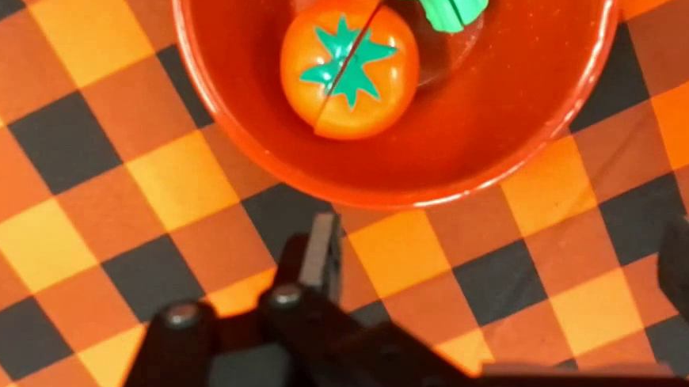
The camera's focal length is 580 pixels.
| the plastic tomato breadth | 59 mm |
| measured depth of the plastic tomato | 236 mm |
